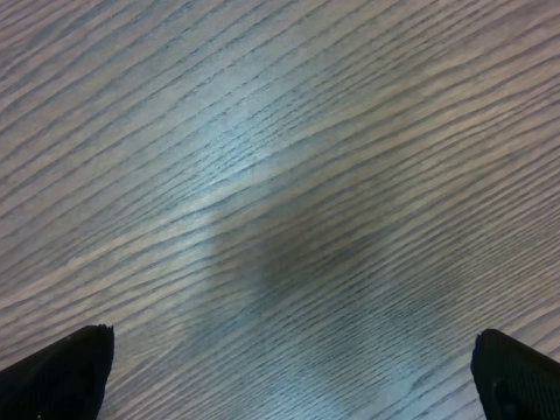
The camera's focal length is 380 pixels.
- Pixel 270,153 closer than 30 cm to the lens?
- Yes.
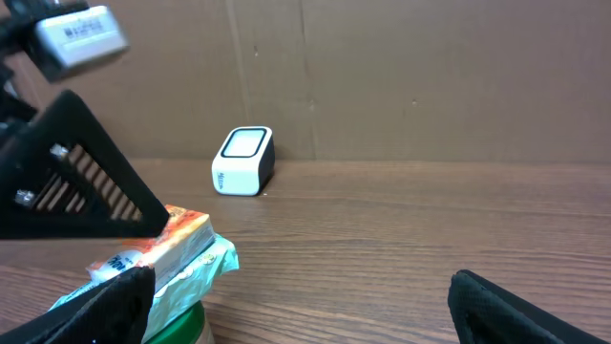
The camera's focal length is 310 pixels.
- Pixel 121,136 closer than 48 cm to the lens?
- No.
